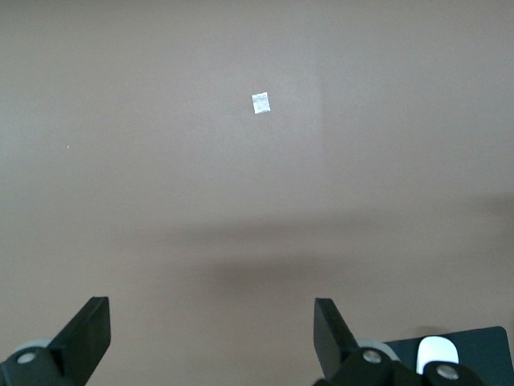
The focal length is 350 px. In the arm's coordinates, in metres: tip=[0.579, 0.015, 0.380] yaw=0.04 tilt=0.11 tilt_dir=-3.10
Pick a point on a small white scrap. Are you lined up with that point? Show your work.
Small white scrap: at (261, 103)
Where the gripper would land: (254, 192)
Gap right in the image ≈ 0.014 m
Gap up in the image ≈ 0.139 m
Image right, in the arm's axes = (cos(yaw), sin(yaw)) = (cos(0.04), sin(0.04)) = (0.999, 0.040)
Image up, in the arm's axes = (-sin(yaw), cos(yaw)) = (-0.040, 0.999)
Move = gap right × image right + gap up × image up = 0.014 × (0.999, 0.040) + 0.139 × (-0.040, 0.999) = (0.008, 0.139) m
Target = tip + move = (0.579, 0.015) + (0.008, 0.139) = (0.587, 0.154) m
Length of the move = √(0.008² + 0.139²) = 0.139 m
Lined up (within 0.02 m)? 0.139 ≥ 0.02, so no
